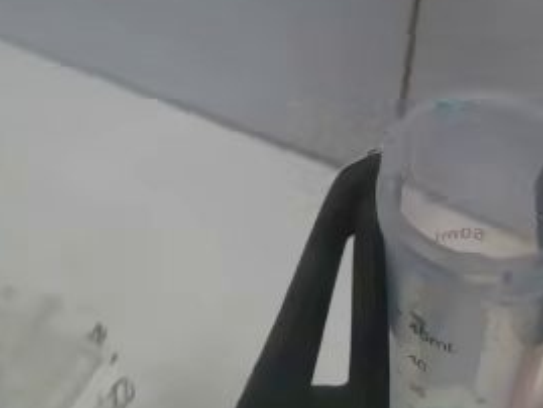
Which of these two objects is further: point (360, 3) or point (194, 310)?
point (194, 310)

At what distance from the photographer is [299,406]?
0.252ft

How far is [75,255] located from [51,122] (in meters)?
0.116

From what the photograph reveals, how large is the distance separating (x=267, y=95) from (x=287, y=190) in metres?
0.064

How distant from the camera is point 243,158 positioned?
46.8cm

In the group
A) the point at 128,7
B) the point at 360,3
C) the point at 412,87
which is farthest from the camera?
the point at 128,7

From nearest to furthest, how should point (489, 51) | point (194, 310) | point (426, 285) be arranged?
point (426, 285), point (489, 51), point (194, 310)

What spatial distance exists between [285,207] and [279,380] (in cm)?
36.1

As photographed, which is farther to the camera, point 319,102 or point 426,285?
point 319,102

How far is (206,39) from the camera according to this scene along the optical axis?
1.391 ft

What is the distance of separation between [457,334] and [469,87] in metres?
0.267

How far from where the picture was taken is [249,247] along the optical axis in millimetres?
426

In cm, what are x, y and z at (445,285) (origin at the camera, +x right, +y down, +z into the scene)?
(2.5, 1.2, 9.3)

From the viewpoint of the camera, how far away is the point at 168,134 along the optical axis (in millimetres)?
485

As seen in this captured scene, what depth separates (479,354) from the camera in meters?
0.101

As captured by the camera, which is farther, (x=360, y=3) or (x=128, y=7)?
(x=128, y=7)

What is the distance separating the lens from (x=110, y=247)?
435 mm

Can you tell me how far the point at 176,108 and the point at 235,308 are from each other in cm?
16.9

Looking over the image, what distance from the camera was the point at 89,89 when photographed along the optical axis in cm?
51.6

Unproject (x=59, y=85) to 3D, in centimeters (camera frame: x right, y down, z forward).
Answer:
(-15.0, -8.6, 52.0)

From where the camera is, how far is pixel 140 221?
44.4 cm

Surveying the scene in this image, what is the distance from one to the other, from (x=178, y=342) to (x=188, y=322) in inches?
0.51

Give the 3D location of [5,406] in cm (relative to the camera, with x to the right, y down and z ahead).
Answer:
(-13.3, 10.5, 37.0)
